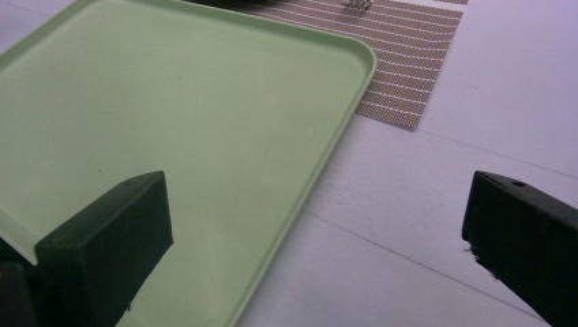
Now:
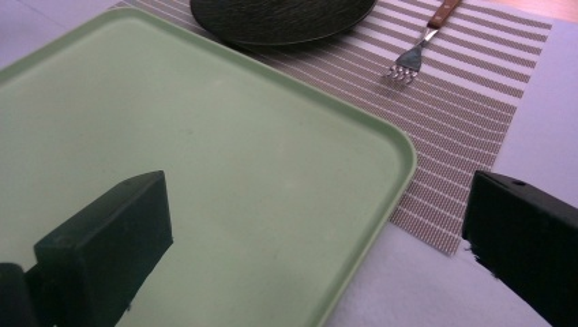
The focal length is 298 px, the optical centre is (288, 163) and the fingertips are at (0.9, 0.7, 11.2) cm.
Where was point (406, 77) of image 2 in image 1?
[364, 4]
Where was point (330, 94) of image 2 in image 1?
[297, 25]
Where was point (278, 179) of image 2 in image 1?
[262, 99]
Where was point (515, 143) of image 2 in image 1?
[464, 39]
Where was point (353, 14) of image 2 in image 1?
out of view
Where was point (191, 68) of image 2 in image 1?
[171, 29]
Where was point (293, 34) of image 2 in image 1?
out of view
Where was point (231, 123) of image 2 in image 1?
[214, 65]
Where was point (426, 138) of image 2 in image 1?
[385, 48]
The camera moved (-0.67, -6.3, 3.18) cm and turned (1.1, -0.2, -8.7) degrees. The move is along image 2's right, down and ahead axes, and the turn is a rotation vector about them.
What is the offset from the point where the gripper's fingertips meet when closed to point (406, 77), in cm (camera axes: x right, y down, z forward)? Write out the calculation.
Same point in image 1: (364, 4)
Lens distortion: small
Corrected for the turn = (364, 4) rotated by (-1.1, 0.2, 8.7) degrees = (387, 24)
Parallax in y = 24 − 77 = -53 px
Pixels from centre = 24 − 163 = -139 px
Depth = (focal length × move down − pixels from centre × move ahead) / parallax = (298 × (-6.3) − (-139) × 3.18) / (-53) = (-1877.4 − (-442.02)) / (-53) = -1435.38 / (-53) = 27.1 cm
Right of the camera = (x − centre x) × depth / focal length = (406 − 288) × 27.1 / 298 = 10.7 cm
Down from the camera = (y − centre y) × depth / focal length = (77 − 163) × 27.1 / 298 = -7.8 cm
From the fingertips = (right, down, depth) − fingertips = (10.7, -7.8, 27.1) − (0.9, 0.7, 11.2) = (9.8, -8.5, 15.9) cm
Is that point where the fingertips would close? no
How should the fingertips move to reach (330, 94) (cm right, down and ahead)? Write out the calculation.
Same point in image 1: (297, 25)
Lens distortion: small
Corrected for the turn = (297, 25) rotated by (-1.1, 0.2, 8.7) degrees = (318, 35)
Parallax in y = 35 − 94 = -59 px
Pixels from centre = 35 − 163 = -128 px
Depth = (focal length × move down − pixels from centre × move ahead) / parallax = (298 × (-6.3) − (-128) × 3.18) / (-59) = (-1877.4 − (-407.04)) / (-59) = -1470.36 / (-59) = 24.9 cm
Right of the camera = (x − centre x) × depth / focal length = (330 − 288) × 24.9 / 298 = 3.5 cm
Down from the camera = (y − centre y) × depth / focal length = (94 − 163) × 24.9 / 298 = -5.8 cm
From the fingertips = (right, down, depth) − fingertips = (3.5, -5.8, 24.9) − (0.9, 0.7, 11.2) = (2.6, -6.5, 13.7) cm
Is that point where the fingertips would close? no
